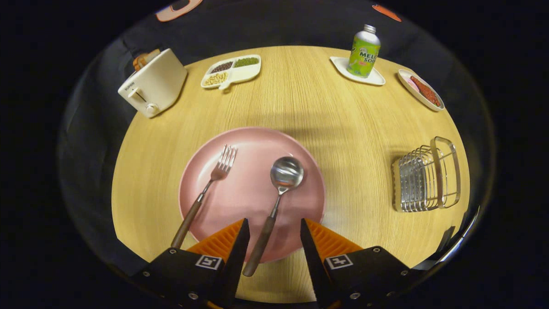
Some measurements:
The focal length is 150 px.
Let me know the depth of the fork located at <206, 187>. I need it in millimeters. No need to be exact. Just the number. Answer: 194
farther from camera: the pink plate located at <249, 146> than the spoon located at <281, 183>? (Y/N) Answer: Y
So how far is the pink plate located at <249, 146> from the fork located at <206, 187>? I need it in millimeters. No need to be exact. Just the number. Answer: 97
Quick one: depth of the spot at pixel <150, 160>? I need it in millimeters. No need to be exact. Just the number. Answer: 266
